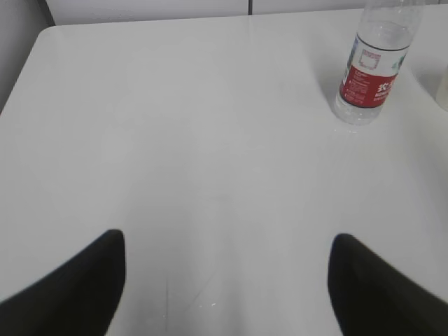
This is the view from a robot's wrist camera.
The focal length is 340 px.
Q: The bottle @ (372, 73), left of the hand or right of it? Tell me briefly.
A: Measured against the claw, the bottle @ (372, 73) lies right.
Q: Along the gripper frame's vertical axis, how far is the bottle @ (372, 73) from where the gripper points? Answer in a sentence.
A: In the gripper frame, the vertical correction needed to align with the bottle @ (372, 73) is 1.9cm up.
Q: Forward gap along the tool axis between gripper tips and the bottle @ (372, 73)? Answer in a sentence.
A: Along the gripper's pointing direction, the bottle @ (372, 73) lies ahead of the fingertips by 30.1cm.
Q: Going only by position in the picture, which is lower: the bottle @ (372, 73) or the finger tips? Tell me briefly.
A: In the picture, the finger tips appear lower than the bottle @ (372, 73).
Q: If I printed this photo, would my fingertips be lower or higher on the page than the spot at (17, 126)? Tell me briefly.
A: The fingertips are lower in the photo.
